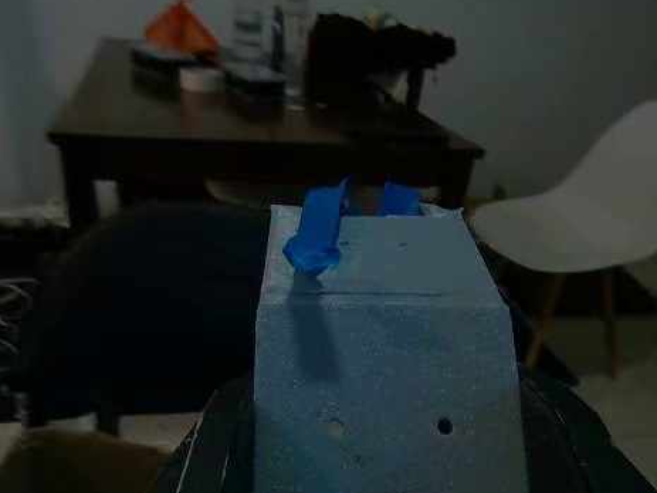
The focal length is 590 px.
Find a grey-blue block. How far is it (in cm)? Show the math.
Position in the image: (390, 452)
Edge pixels: (254, 392), (517, 392)
Size in pixels = 517 - 254 = 263 px
Actual size: about 4.2 cm
Depth = focal length * actual size / size in pixels = 590 * 4.2 / 263 = 9.4 cm
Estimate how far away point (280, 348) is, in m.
0.093
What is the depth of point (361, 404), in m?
0.093
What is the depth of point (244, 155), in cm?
91.1
